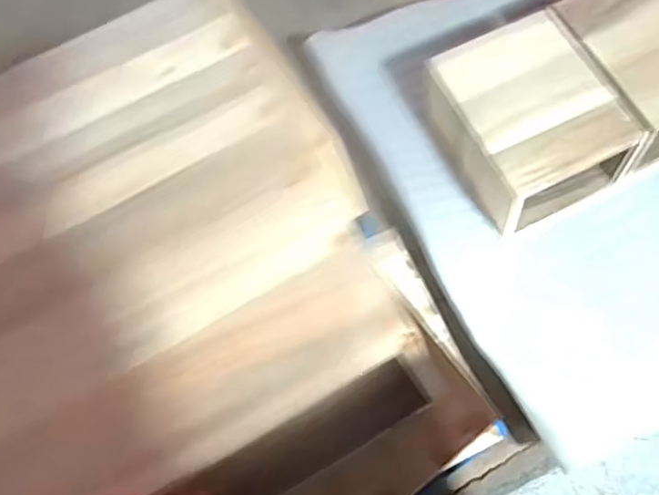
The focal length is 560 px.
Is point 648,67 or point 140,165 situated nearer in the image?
point 140,165

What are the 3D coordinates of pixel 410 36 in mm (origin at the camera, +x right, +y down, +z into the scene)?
(217, -547, 1440)

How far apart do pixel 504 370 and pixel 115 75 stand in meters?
0.978

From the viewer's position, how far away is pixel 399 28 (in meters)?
1.464

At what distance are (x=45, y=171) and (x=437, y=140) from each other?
1.010 metres

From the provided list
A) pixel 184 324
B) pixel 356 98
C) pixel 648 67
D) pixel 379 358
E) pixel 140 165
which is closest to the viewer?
pixel 379 358

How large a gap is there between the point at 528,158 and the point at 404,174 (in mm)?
325

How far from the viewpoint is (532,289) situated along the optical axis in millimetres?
1211

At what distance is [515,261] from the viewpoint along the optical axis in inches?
48.24

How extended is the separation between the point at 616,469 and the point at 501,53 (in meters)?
0.925

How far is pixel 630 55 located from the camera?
44.05 inches

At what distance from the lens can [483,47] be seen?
3.855 ft

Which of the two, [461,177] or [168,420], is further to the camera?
[461,177]

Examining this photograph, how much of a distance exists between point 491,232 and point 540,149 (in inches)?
9.22

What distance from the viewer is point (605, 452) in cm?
111.1

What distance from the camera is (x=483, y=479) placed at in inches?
46.30

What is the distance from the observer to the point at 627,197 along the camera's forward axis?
1.176 metres

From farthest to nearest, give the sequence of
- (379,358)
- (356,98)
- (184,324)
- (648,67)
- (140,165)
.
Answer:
(356,98) > (648,67) > (140,165) > (184,324) > (379,358)

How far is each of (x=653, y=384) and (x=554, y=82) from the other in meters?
0.688

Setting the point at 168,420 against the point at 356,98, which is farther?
the point at 356,98

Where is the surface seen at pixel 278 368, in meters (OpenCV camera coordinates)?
(-0.028, 0.074, 0.354)

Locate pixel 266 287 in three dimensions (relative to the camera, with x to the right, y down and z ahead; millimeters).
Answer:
(-38, 26, 382)

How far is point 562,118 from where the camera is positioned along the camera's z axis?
1100mm
